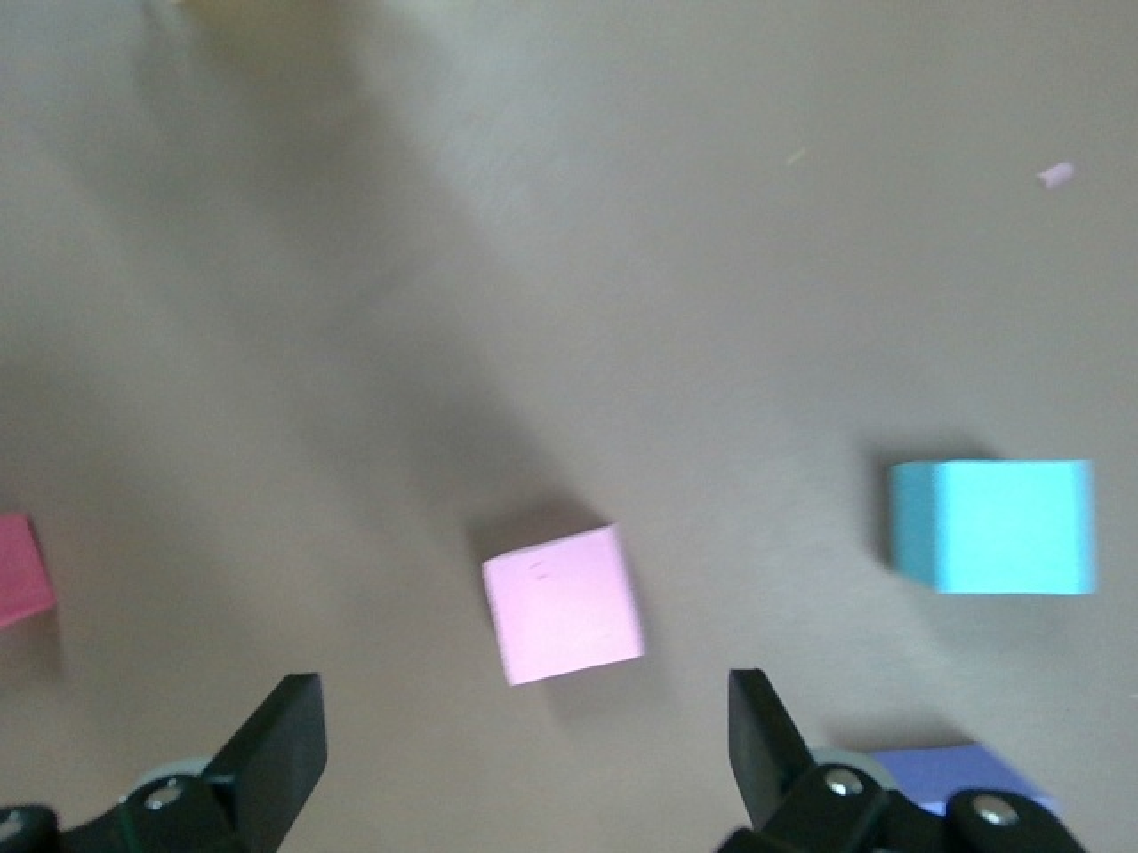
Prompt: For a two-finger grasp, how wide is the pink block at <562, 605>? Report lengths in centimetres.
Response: It measures about 6.5 cm.

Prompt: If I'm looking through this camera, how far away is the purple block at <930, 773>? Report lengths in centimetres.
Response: Maybe 32.4 cm.

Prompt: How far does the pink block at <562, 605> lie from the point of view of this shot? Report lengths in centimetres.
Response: It's roughly 32.2 cm from the lens.

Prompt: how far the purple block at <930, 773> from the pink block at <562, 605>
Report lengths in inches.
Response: 7.6 in

